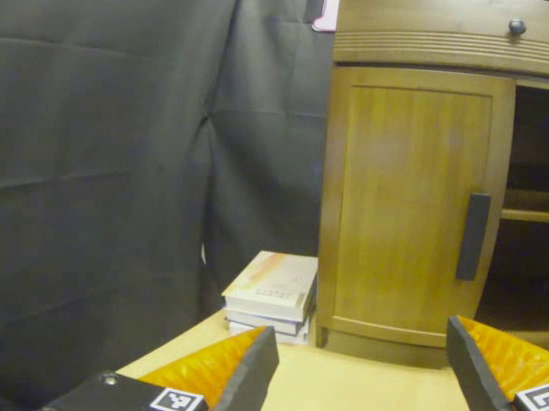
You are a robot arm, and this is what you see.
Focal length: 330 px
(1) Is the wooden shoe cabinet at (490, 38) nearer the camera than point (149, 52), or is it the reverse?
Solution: The wooden shoe cabinet at (490, 38)
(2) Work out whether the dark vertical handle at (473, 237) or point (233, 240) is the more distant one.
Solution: Point (233, 240)
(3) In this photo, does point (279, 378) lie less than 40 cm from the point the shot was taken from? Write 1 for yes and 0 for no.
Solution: 1
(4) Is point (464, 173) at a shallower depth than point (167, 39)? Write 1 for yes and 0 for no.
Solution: 1
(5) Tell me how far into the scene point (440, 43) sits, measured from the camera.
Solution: About 11.1 cm
